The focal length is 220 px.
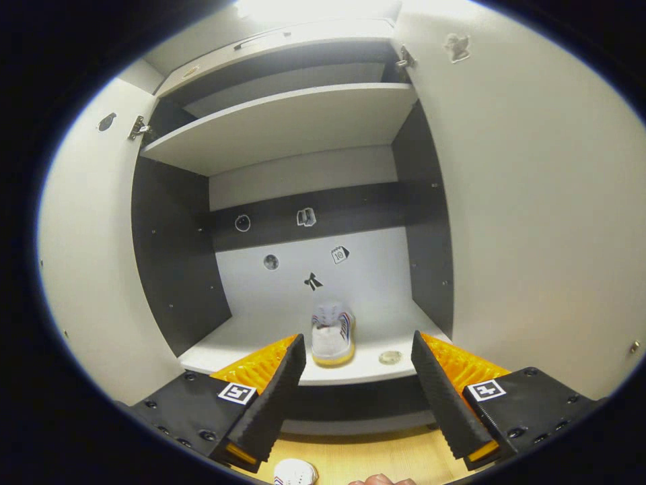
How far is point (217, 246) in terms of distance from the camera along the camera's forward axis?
0.503m

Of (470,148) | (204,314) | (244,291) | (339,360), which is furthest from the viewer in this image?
(244,291)

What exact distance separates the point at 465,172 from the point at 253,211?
0.442 m

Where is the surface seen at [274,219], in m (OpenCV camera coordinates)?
(-0.112, -0.058, 0.485)

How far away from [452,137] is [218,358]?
1.661 feet

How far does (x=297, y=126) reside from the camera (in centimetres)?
34.4

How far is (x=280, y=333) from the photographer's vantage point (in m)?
0.391

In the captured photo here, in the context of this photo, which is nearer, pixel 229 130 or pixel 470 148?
pixel 470 148

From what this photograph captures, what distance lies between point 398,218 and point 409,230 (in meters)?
0.047

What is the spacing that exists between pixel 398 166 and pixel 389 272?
0.274 meters

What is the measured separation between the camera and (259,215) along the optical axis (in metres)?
0.488

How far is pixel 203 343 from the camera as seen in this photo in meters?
0.350

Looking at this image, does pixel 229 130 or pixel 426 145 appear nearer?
pixel 426 145

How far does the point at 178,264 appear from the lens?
1.207ft

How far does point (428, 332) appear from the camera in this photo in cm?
29.8

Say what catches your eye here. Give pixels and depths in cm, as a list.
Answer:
- white sneaker (332, 334): 25.6 cm
- open shoe cabinet (174, 256): 36.0 cm

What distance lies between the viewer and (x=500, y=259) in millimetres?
138

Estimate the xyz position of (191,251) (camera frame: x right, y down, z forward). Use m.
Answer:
(-0.298, 0.020, 0.417)
